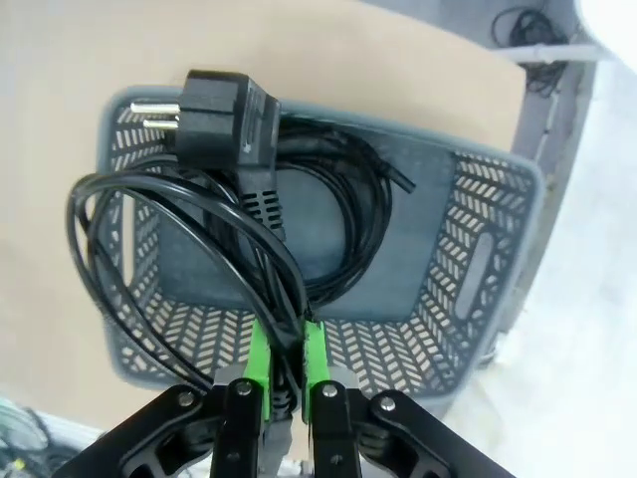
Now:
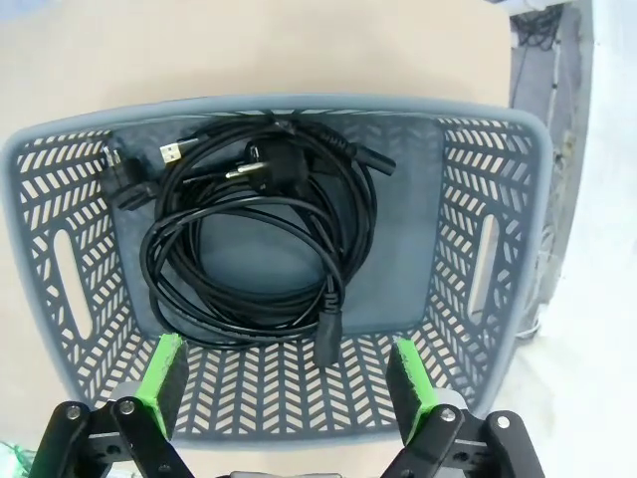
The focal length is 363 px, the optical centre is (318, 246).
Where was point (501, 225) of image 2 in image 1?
[494, 241]
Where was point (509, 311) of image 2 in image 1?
[492, 308]
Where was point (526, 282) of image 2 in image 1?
[508, 287]
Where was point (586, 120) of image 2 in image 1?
[570, 169]
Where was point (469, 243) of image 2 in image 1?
[464, 253]
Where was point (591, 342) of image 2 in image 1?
[544, 374]
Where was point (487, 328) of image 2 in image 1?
[471, 321]
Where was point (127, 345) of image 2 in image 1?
[152, 301]
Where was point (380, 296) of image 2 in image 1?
[380, 289]
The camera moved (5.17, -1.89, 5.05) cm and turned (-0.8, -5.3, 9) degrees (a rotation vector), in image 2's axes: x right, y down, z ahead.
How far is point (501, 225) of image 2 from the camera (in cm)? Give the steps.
Match in image 1: (494, 241)
Lens distortion: too large to triangulate
Depth ≈ 21.3 cm
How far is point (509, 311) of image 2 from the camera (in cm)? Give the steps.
Match in image 1: (492, 308)
Lens distortion: too large to triangulate
Depth ≈ 20.8 cm
